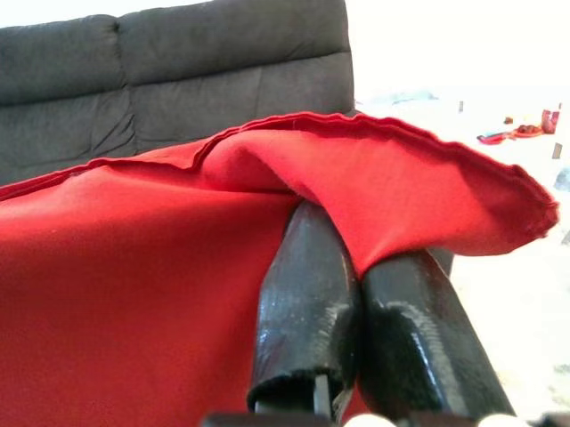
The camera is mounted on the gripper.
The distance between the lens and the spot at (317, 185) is 7 cm.
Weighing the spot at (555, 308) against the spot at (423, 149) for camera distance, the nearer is the spot at (423, 149).
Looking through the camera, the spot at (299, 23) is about 97 cm away.
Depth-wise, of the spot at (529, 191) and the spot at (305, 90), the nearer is the spot at (529, 191).
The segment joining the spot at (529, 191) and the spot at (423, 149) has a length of 2 cm.
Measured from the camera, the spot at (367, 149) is 7 cm away.
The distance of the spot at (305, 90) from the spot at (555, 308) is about 93 cm.
